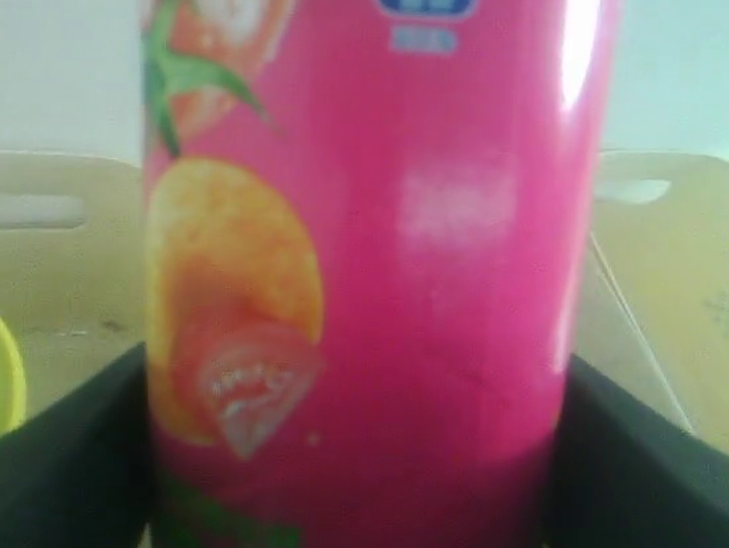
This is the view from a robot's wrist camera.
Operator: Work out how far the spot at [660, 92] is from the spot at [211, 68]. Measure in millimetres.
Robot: 352 mm.
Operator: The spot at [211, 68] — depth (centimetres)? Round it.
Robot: 7 cm.
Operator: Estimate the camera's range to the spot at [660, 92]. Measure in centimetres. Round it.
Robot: 36 cm.
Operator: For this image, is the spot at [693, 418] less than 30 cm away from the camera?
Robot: No.
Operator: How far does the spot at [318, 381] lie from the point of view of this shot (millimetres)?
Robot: 79 mm.
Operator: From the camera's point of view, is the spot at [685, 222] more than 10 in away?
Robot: Yes.
